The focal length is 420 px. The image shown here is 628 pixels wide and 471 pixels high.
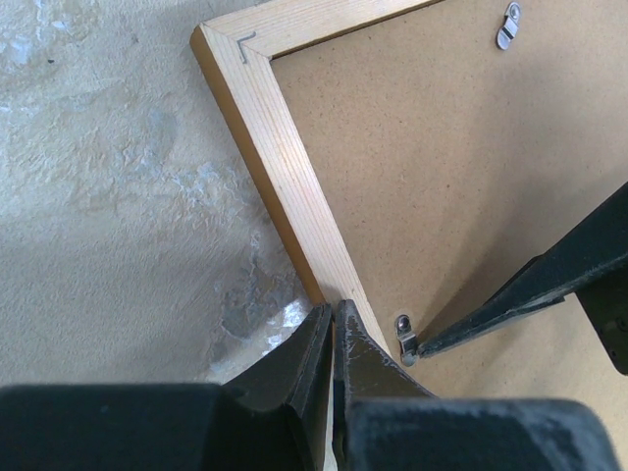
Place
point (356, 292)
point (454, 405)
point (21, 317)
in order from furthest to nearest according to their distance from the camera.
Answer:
point (356, 292), point (21, 317), point (454, 405)

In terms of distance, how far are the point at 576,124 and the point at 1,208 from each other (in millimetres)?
244

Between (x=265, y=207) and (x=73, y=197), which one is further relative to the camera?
(x=265, y=207)

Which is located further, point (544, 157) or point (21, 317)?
point (544, 157)

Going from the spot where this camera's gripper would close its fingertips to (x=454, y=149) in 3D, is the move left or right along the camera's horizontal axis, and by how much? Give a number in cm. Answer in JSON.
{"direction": "right", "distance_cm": 5.3}

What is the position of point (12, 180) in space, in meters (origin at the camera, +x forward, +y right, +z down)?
(0.126, -0.083, -0.015)

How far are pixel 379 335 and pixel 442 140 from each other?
0.085 meters

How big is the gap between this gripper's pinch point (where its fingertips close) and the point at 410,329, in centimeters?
4.5

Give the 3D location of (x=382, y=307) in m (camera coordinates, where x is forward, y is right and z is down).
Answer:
(0.169, 0.028, 0.029)

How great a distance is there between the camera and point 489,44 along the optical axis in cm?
18.0

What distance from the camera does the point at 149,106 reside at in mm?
136

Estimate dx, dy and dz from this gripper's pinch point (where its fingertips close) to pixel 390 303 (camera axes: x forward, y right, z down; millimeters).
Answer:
(22, 23, 1)

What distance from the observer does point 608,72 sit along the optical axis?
0.704ft

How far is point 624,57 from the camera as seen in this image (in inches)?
8.63

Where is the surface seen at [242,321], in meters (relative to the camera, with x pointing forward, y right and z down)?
(0.156, -0.025, 0.031)

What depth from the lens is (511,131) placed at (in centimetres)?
19.0

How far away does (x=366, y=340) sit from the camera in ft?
0.336

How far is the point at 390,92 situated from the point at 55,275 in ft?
0.424

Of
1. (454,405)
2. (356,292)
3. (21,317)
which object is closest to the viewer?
(454,405)

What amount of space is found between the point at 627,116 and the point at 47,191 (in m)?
0.281

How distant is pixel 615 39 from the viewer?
8.47 inches

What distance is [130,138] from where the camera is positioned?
13.5 centimetres

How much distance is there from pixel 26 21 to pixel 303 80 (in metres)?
0.078

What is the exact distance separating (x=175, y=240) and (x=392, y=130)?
9.0 centimetres

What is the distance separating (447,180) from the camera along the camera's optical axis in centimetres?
17.7

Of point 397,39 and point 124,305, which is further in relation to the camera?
point 397,39

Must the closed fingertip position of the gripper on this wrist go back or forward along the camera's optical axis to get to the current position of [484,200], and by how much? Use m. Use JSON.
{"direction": "forward", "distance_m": 0.039}
